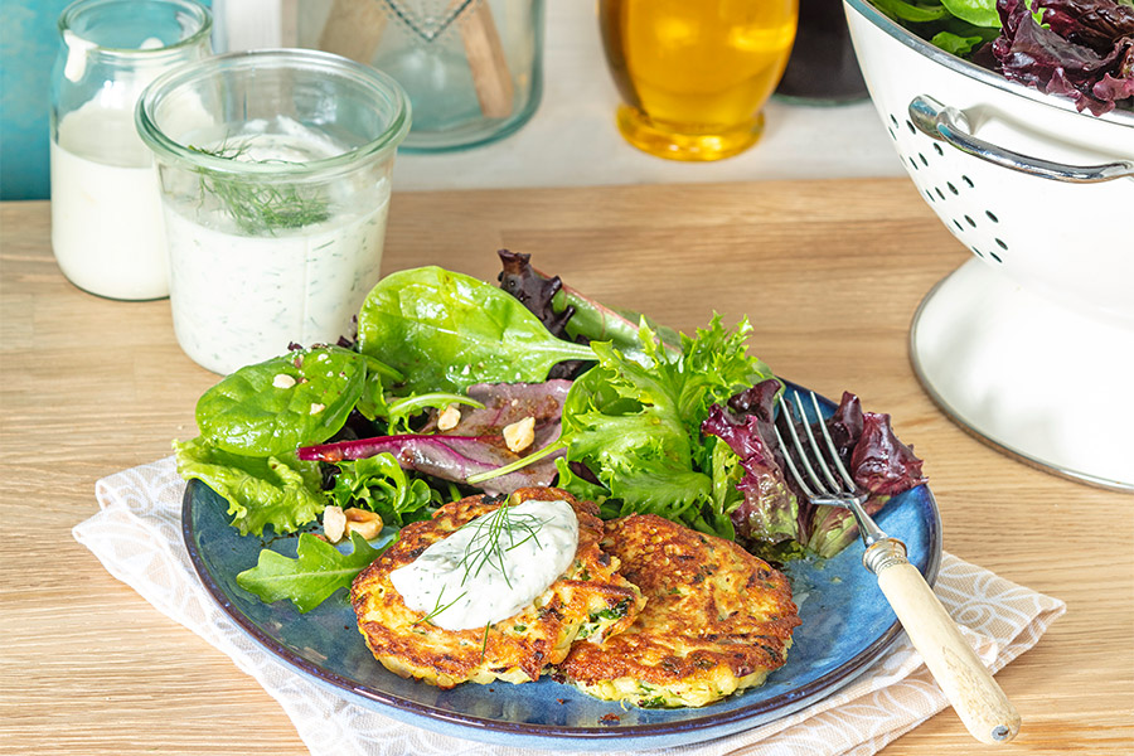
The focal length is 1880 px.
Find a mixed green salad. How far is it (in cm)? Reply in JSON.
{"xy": [476, 407], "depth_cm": 67.6}
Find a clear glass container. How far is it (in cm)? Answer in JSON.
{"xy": [271, 197], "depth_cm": 69.9}
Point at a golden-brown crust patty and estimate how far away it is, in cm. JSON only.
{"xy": [504, 639], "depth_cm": 56.9}
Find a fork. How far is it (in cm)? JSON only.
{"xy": [902, 586], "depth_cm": 57.5}
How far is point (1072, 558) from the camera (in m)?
0.676
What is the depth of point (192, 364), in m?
0.749
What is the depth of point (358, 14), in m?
0.877
